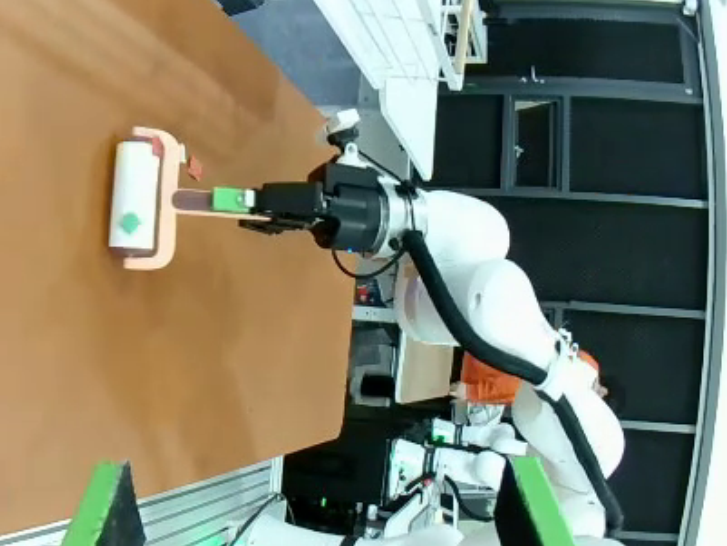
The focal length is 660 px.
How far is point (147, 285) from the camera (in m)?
0.666
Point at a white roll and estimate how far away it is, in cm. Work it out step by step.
Location: (136, 164)
Endpoints: (131, 251), (140, 140)
Size in the image = sqrt((140 - 131)**2 + (251 - 140)**2) = 111 px
Physical size ~ 10.4 cm
Depth = focal length * physical size / size in the image = 660 * 10.4 / 111 = 61.8 cm
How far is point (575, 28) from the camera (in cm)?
331.5
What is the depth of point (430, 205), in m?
0.701
